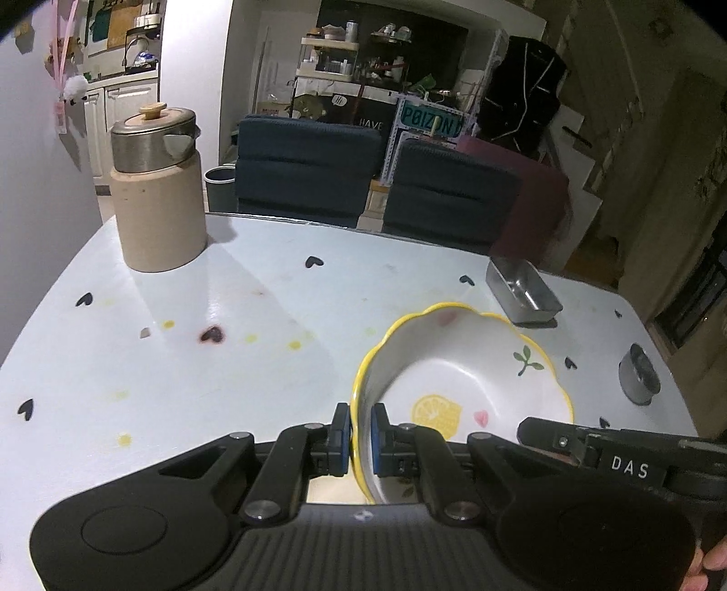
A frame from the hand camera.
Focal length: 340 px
### depth check: the spot at (234, 484) beyond the spot at (608, 170)? True or false?
False.

### If I'm looking through this camera, how far away is the spot at (196, 290)?
The spot at (196, 290) appears at a camera distance of 0.422 m.

### How far into the scene is the spot at (145, 88), counting from the camera?
The photo places the spot at (145, 88) at a depth of 1.356 m.

### Can you tell if the spot at (369, 328) is more than 0.9 m away from the camera? True or false?
False.

### How far is the spot at (369, 328) located from the spot at (234, 484)?
The direct distance between the spot at (369, 328) and the spot at (234, 484) works out to 0.374 m.

